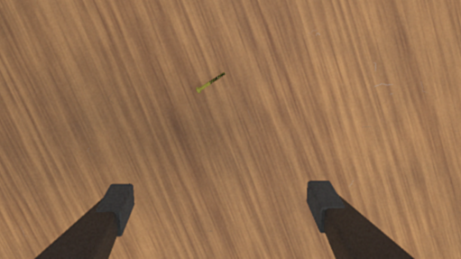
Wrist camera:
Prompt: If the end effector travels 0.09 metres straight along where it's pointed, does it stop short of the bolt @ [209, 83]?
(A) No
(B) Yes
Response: B

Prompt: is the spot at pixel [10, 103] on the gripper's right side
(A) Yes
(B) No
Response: B

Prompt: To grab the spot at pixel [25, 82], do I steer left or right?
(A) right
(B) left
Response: B

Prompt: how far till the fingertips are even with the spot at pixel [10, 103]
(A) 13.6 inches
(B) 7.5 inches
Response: B

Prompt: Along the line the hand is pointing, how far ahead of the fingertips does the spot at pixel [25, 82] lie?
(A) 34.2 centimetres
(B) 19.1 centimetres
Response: B

